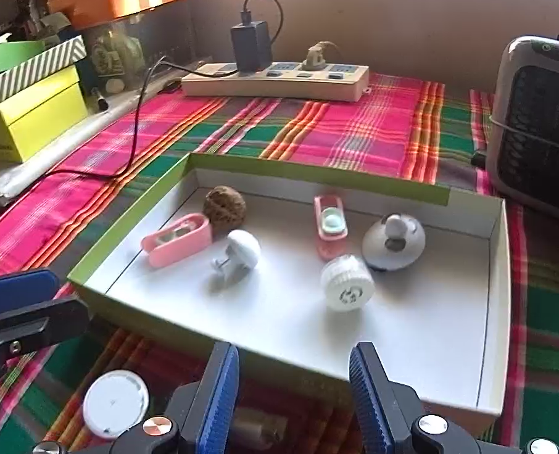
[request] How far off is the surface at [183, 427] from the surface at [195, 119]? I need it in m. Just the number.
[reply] 0.416
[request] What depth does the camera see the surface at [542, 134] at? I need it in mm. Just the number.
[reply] 216
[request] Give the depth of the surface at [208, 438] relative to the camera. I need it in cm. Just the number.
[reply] 7.4
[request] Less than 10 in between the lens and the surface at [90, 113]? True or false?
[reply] false
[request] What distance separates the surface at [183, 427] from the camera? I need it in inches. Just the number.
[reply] 3.0
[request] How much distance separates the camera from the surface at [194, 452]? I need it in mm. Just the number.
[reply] 69
